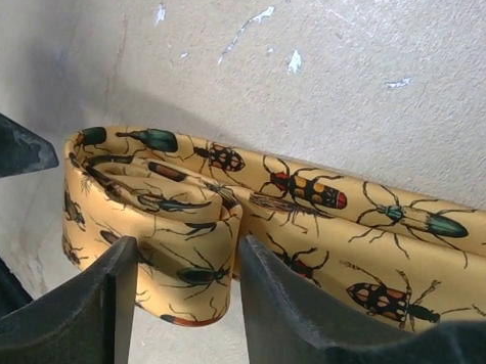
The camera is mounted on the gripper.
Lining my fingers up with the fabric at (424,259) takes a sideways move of 2.7 inches right.
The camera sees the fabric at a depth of 5.0 inches.
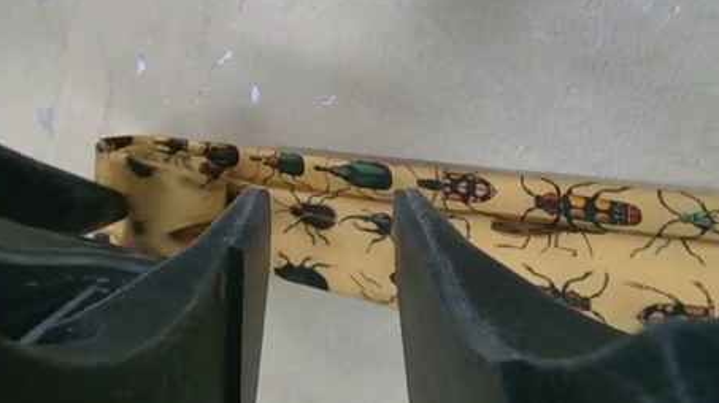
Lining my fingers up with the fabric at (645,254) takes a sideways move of 3.3 inches right.
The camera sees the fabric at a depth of 7.3 inches.
